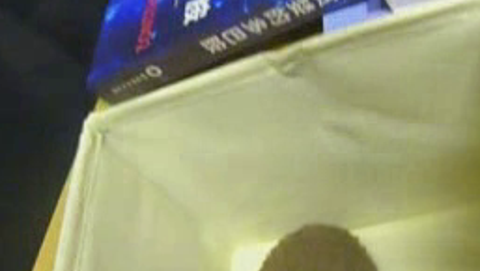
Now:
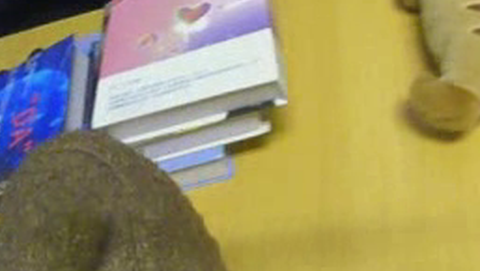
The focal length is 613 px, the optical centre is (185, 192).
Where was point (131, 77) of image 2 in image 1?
out of view
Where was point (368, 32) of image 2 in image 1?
out of view
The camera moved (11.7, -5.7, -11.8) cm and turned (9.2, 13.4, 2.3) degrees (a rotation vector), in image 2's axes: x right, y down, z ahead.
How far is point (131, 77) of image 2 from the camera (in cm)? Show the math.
In image 1: out of view, so can't triangulate
Depth ≈ 50.9 cm
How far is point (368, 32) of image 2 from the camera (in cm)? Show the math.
In image 1: out of view, so can't triangulate
Depth ≈ 56.9 cm
